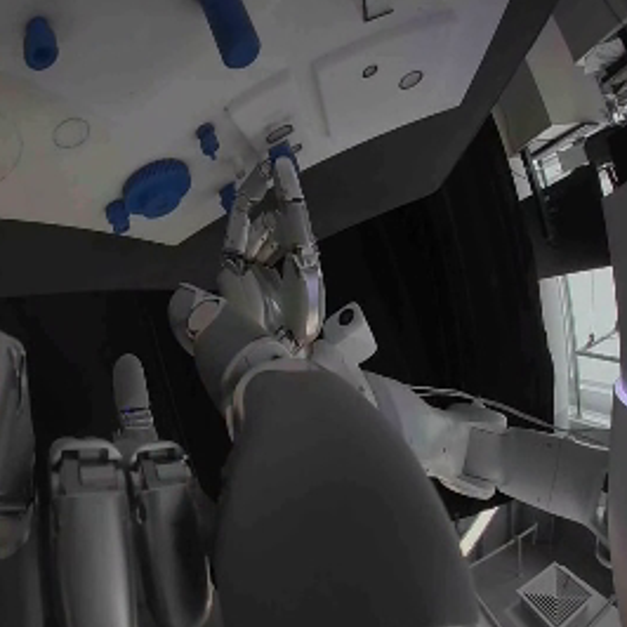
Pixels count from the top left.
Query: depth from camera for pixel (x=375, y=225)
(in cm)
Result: about 145.3 centimetres
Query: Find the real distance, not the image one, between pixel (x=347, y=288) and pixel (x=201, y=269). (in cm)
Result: about 89.3 centimetres
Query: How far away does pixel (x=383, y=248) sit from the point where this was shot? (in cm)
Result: about 146.3 centimetres
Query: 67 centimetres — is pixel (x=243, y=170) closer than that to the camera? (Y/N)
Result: Y
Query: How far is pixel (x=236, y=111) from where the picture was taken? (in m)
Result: about 0.215 metres
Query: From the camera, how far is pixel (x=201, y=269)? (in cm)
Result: about 59.8 centimetres
